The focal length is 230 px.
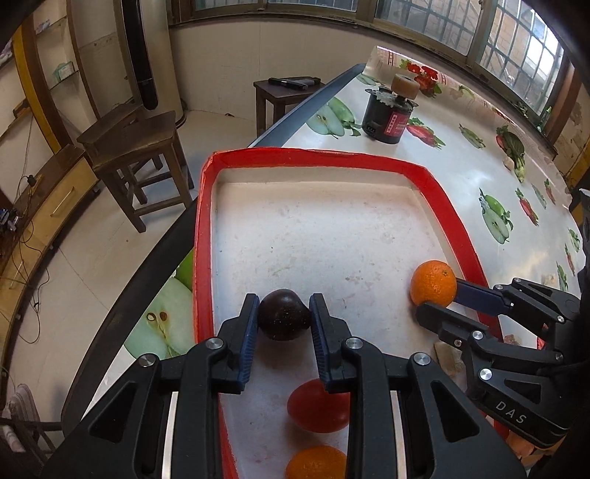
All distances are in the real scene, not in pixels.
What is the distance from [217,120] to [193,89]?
0.39 meters

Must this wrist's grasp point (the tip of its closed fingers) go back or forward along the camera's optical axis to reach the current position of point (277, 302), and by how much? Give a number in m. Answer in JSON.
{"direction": "back", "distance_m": 0.020}

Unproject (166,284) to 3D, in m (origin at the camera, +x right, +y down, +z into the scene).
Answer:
(-0.073, 0.027, 0.128)

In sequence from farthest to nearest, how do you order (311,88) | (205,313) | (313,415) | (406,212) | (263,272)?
(311,88) → (406,212) → (263,272) → (205,313) → (313,415)

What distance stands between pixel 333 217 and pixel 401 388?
0.13 metres

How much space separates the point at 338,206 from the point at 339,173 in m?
0.03

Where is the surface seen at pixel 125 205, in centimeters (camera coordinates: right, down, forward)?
(-73.4, -17.1, 86.6)

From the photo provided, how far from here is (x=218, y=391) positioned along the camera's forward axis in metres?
0.07

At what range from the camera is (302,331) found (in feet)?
0.37

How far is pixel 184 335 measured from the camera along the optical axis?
11.9 centimetres

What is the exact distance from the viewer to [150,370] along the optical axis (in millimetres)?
60

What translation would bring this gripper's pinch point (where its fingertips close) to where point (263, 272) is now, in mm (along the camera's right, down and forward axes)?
(-12, -16, 10)

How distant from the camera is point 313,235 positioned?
0.16m

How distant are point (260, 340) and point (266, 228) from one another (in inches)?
2.94

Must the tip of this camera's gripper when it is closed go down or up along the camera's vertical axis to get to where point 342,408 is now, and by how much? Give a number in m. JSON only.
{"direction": "down", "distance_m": 0.043}

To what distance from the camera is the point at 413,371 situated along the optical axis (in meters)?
0.06

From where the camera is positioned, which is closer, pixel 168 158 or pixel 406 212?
pixel 406 212

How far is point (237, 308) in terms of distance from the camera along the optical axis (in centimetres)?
12.6

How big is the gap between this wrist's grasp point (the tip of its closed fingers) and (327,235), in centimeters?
5.9

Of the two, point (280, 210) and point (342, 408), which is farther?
point (280, 210)

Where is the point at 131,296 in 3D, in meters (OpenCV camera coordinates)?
(-0.105, 0.038, 0.128)

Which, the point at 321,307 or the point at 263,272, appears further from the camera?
the point at 263,272

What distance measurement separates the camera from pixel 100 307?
801 millimetres

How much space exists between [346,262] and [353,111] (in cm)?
23.5

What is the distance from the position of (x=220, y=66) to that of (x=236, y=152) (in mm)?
1679

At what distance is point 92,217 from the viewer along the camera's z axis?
1.06 metres

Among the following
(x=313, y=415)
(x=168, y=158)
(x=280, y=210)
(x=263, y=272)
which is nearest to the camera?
(x=313, y=415)
